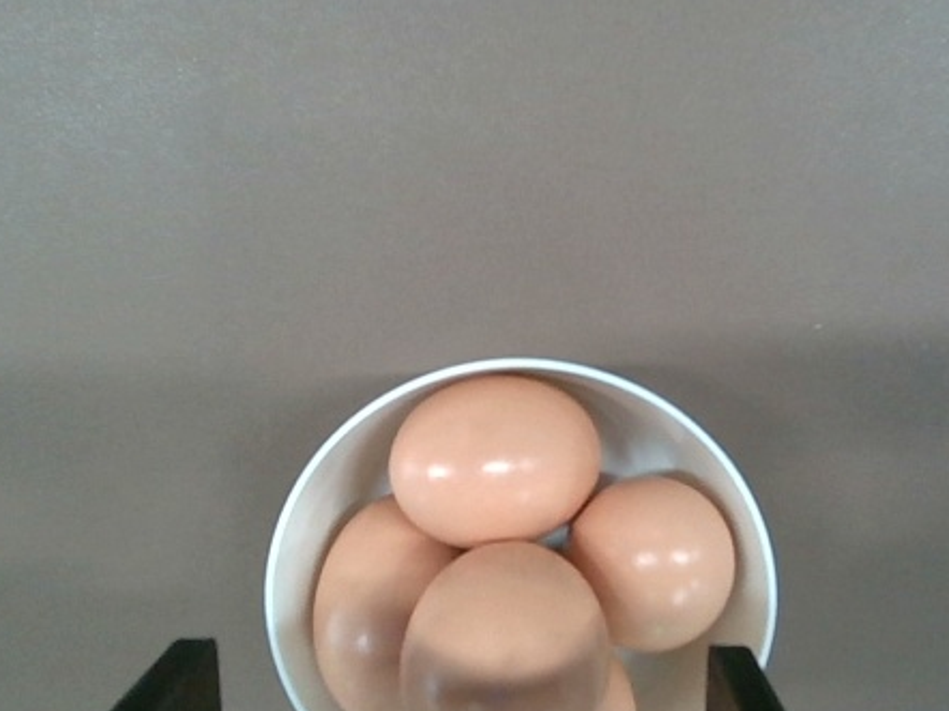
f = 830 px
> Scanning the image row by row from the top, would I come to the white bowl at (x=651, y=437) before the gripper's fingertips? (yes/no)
Yes.
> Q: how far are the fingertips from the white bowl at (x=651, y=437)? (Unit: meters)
~0.076 m.
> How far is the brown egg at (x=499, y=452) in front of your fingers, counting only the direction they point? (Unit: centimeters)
~2.8 cm.
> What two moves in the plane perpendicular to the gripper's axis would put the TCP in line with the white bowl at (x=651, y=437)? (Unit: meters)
0.044 m to the right, 0.034 m up.
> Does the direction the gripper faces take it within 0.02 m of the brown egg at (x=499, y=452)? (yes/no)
No.
